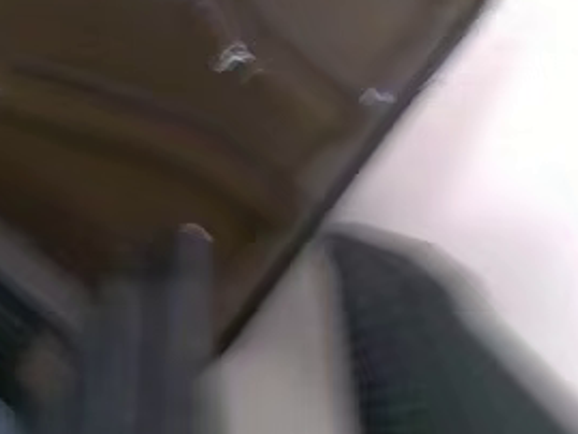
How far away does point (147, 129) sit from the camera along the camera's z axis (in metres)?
0.10

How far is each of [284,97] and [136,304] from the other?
3.4 cm

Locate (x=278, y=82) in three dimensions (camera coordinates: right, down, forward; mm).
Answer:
(-1, -16, 104)

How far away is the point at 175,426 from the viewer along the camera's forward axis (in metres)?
0.07

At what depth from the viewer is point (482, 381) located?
72mm

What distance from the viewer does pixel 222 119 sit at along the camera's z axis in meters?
0.10

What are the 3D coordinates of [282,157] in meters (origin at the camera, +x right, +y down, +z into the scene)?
(-0.001, -0.007, 0.103)

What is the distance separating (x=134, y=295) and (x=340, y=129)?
34 millimetres

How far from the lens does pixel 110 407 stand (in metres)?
0.07

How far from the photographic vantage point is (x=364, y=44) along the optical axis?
4.17 inches

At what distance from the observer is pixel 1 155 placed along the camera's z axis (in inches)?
4.12

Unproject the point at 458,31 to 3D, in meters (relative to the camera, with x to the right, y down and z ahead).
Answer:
(0.020, -0.023, 0.108)

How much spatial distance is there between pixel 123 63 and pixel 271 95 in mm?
19

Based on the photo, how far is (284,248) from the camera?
0.340 ft

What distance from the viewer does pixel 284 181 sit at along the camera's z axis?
4.06 inches
